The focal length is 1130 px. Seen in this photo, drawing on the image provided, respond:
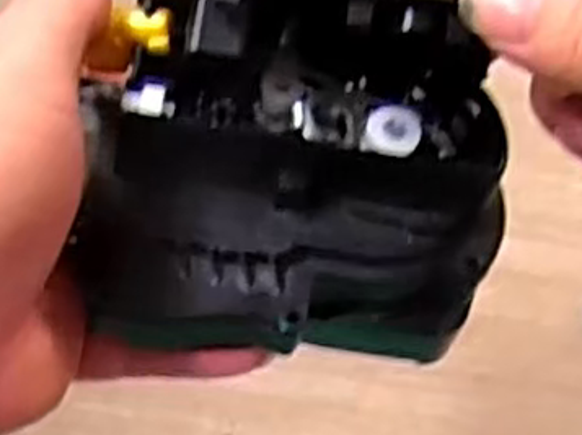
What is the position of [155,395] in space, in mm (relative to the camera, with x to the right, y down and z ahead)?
(-73, 96, 606)

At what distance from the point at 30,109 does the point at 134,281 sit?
0.179 feet

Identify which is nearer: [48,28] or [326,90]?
[48,28]

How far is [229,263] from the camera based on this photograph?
28.6 centimetres

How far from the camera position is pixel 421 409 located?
62.1 cm

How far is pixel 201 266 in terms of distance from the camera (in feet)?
0.93

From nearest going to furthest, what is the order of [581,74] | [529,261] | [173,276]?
[581,74] → [173,276] → [529,261]

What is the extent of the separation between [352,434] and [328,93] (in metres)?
0.35

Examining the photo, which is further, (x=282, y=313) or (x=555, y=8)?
(x=282, y=313)

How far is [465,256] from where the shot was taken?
0.991ft

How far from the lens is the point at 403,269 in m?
0.30

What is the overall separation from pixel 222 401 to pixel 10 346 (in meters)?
0.37

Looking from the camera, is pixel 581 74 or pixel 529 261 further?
pixel 529 261

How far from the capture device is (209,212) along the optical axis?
28.7 cm

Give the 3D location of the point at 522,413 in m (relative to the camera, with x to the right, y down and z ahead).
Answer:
(0.130, 0.110, 0.631)

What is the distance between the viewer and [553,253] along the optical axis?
25.06 inches

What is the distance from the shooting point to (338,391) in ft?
2.02

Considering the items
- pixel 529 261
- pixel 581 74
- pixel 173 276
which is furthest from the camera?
pixel 529 261

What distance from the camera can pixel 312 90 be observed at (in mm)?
300

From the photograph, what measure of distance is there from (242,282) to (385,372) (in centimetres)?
34.7

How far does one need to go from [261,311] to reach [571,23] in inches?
3.98

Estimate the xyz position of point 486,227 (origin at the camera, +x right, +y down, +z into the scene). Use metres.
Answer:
(0.053, 0.003, 0.306)

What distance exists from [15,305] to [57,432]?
368 mm
